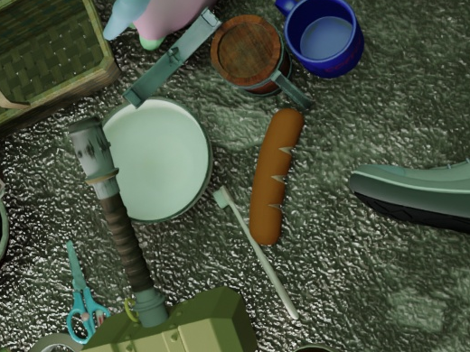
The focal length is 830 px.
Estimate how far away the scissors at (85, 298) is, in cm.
104.7
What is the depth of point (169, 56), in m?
0.938
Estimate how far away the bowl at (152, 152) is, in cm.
101.1
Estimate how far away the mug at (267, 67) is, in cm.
95.8
